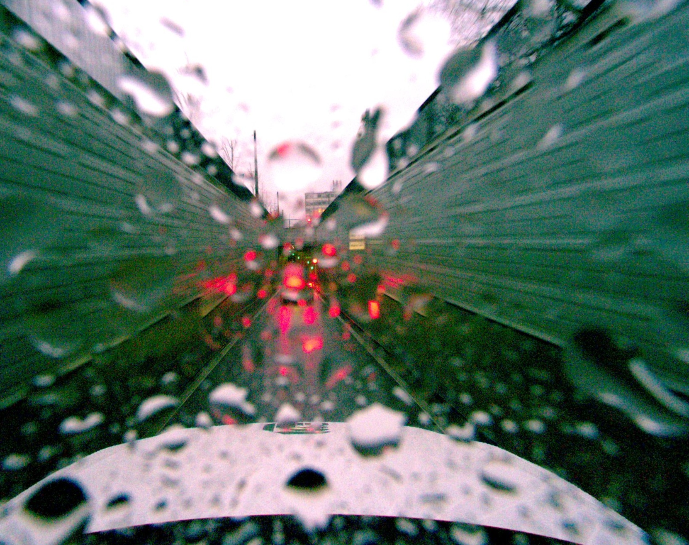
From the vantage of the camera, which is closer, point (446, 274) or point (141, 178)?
point (141, 178)

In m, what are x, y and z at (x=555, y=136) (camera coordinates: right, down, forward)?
(2.09, -1.37, 4.42)

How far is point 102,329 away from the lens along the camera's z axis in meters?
4.06

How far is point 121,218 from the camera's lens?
4.63 meters

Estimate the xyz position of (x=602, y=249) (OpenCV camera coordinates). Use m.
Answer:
(2.21, -0.20, 3.88)

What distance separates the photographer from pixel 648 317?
3437mm

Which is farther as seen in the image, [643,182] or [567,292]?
[567,292]

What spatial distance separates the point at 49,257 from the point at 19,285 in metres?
0.44

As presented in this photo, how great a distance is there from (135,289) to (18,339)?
2.28m

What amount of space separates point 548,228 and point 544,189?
42cm

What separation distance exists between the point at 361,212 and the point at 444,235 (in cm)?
801

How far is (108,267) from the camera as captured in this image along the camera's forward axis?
426cm

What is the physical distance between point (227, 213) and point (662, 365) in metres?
11.6

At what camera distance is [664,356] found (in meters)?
3.32

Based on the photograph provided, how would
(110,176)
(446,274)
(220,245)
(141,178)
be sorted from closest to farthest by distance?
(110,176), (141,178), (446,274), (220,245)

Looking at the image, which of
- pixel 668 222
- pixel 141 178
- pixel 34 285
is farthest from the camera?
pixel 141 178

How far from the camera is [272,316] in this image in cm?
1887

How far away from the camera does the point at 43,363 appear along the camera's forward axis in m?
3.07

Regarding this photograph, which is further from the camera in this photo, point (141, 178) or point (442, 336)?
point (442, 336)

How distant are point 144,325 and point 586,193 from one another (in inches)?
210

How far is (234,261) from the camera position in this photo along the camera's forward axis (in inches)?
544

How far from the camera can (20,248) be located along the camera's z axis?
2.79 meters

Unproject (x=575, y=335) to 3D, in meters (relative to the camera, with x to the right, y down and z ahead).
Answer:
(2.19, 0.60, 4.27)
